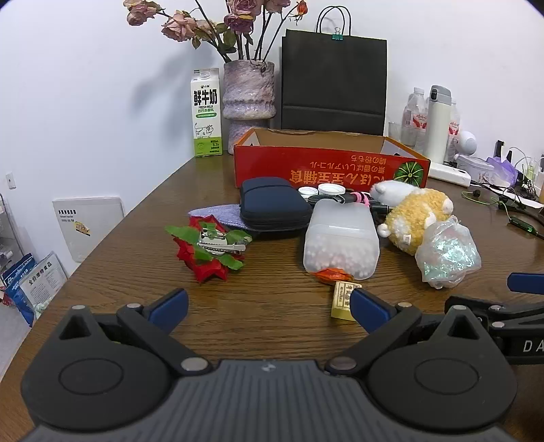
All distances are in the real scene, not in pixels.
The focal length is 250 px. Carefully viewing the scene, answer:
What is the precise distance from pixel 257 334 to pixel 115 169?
84.8cm

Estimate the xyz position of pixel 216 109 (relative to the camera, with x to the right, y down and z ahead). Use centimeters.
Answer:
(-13.3, -29.2, 57.4)

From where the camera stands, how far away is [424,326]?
0.080 metres

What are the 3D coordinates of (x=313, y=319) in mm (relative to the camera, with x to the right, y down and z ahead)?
(33, 68, 178)

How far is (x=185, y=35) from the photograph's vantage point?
0.383 metres

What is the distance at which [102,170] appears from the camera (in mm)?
763

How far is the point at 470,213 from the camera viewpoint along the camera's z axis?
0.345 metres

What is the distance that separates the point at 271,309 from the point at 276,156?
0.798ft

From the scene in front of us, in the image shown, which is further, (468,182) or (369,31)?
(369,31)

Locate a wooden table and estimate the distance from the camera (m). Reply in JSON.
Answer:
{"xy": [279, 319], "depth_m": 0.178}

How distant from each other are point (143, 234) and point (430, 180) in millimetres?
579

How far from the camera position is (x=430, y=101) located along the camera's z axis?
49.2 centimetres

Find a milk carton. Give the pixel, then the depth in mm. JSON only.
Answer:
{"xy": [206, 112], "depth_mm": 574}

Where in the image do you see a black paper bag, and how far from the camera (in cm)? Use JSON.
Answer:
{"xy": [332, 78], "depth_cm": 51.5}

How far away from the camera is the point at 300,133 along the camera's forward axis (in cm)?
56.1

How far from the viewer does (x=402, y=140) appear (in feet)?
1.852

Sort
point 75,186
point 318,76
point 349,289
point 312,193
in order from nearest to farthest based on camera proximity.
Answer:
point 349,289 < point 312,193 < point 318,76 < point 75,186

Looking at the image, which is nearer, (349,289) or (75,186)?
(349,289)

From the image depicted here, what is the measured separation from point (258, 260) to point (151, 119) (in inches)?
26.55

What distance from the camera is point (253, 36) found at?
0.551 meters
